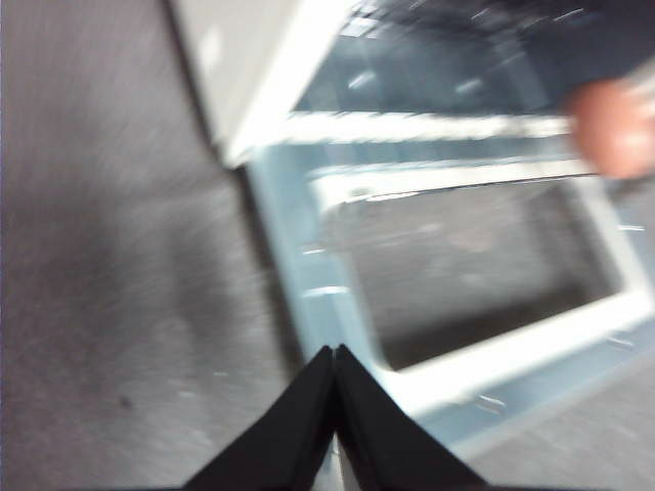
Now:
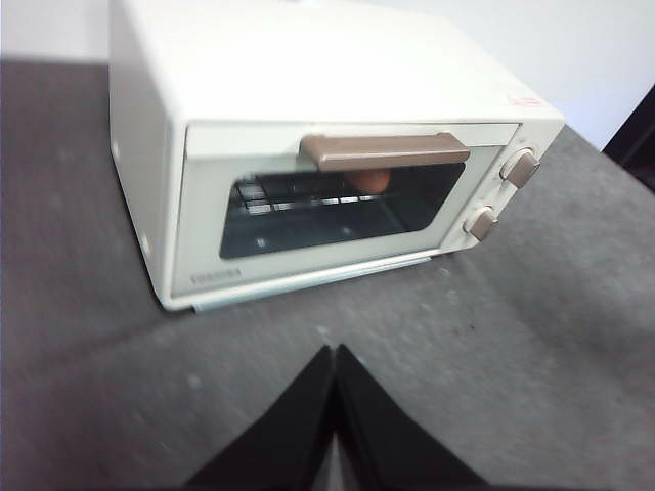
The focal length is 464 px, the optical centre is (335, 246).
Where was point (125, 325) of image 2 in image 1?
[166, 181]
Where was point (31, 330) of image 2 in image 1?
[15, 165]
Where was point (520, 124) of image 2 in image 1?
out of view
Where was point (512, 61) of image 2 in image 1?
out of view
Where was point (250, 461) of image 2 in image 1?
on the gripper
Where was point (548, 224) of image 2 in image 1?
out of view
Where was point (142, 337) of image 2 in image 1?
[192, 204]
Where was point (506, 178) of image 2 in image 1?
out of view
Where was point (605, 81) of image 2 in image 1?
out of view
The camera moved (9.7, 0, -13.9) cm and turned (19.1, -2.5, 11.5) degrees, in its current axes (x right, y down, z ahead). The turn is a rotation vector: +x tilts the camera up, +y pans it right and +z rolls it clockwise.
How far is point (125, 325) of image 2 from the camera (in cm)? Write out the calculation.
In image 1: (166, 181)
Lens distortion: small
Without the rotation = (166, 181) rotated by (-19.1, 2.5, -11.5) degrees = (191, 370)
Parallax in x = 191 − 125 = 66 px
Pixels from centre = 191 − 335 = -144 px
Depth = (focal length × move right − pixels from centre × move ahead) ÷ parallax = (464 × 9.7 − (-144) × (-13.9)) ÷ 66 = (4500.8 − 2001.6) ÷ 66 = 2499.2 ÷ 66 = 37.9 cm
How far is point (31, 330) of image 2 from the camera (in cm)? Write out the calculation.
In image 1: (15, 165)
Lens distortion: small
Without the rotation = (15, 165) rotated by (-19.1, 2.5, -11.5) degrees = (44, 384)
Parallax in y = 384 − 330 = 54 px
Pixels from centre = 384 − 246 = 138 px
Depth = (focal length × move down − pixels from centre × move ahead) ÷ parallax = (464 × 0 − 138 × (-13.9)) ÷ 54 = (0 − (-1918.2)) ÷ 54 = 1918.2 ÷ 54 = 35.5 cm
